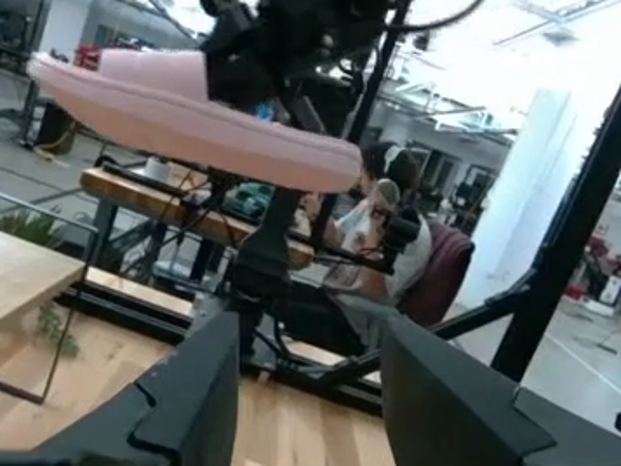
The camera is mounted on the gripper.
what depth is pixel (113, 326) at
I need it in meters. Close to 0.74 m.
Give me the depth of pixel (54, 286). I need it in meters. Looks like 0.44 m.
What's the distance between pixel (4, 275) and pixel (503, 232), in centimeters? They're about 486 cm apart.
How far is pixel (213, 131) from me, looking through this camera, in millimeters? It's roughly 409 mm from the lens.
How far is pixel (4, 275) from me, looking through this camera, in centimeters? The camera is 41 cm from pixel (4, 275).
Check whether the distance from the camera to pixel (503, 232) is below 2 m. No
